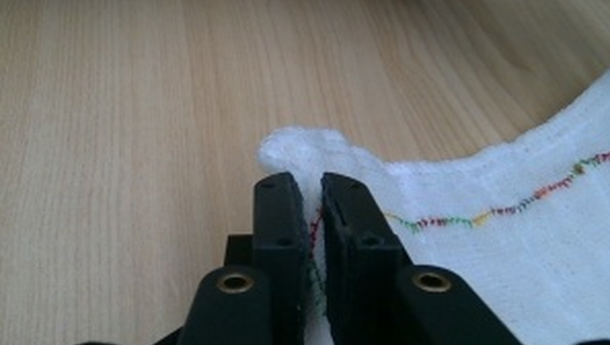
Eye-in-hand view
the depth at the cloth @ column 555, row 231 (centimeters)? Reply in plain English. Roughly 18.0cm from the viewpoint.
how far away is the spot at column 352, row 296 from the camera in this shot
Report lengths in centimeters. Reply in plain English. The spot at column 352, row 296 sits about 7.7cm away.
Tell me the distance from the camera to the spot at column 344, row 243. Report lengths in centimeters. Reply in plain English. 8.1cm from the camera.
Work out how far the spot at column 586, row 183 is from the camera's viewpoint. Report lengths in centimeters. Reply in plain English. Estimated at 19.3cm.
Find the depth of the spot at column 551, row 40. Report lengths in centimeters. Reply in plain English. Approximately 26.2cm.
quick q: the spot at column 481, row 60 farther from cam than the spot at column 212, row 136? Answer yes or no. Yes
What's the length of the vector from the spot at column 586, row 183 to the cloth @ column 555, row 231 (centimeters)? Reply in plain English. Straight line: 3.0cm.
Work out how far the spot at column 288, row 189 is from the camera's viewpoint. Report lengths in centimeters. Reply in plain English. The spot at column 288, row 189 sits about 9.7cm away.
